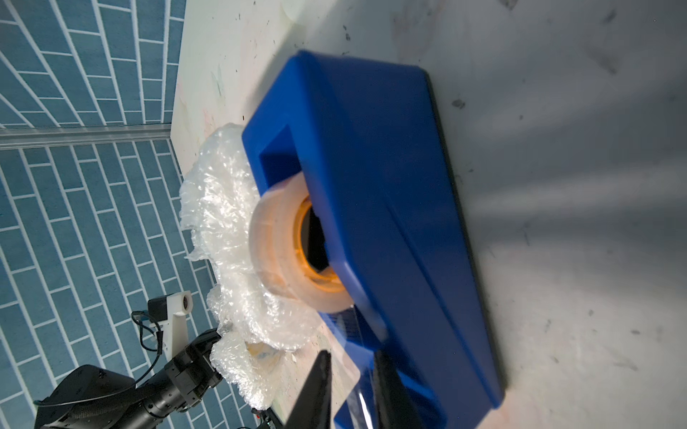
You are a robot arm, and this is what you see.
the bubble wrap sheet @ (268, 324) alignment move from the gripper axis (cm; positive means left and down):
(5.3, 4.8)
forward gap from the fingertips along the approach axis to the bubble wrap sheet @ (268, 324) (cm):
5.6
